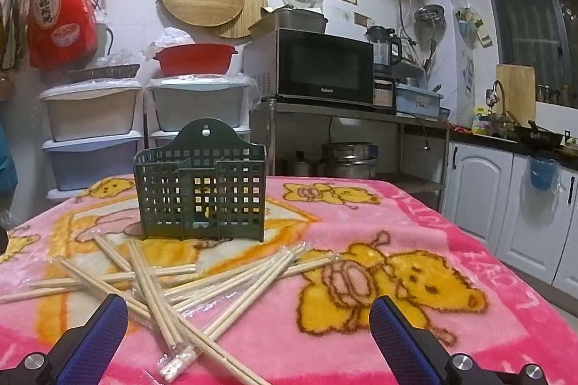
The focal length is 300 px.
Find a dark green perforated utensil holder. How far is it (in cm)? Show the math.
Position in the image: (202, 185)
Edge pixels: (135, 177), (265, 180)
Apparent size = sqrt((265 - 135)**2 + (180 - 177)**2) = 130 px
Real size ~ 17.3 cm
Depth = focal length * real size / apparent size = 300 * 17.3 / 130 = 39.9 cm
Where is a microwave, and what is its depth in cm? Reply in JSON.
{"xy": [290, 63], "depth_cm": 93.9}
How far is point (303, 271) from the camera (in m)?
0.312
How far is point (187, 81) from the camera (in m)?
0.834
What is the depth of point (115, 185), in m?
0.726
